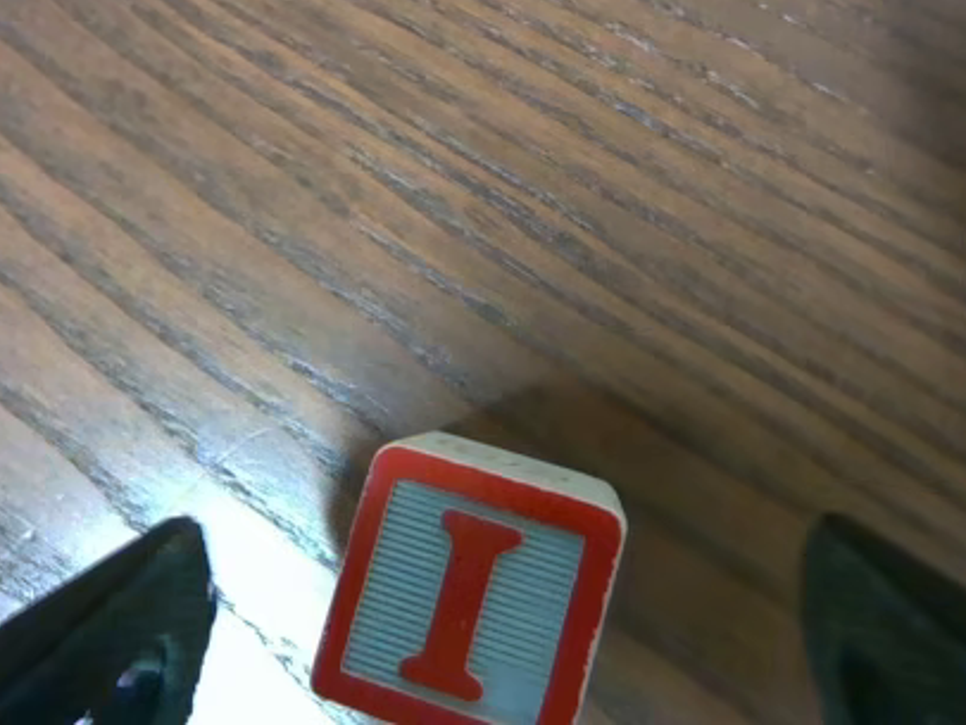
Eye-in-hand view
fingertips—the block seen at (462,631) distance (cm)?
1.1 cm, roughly.

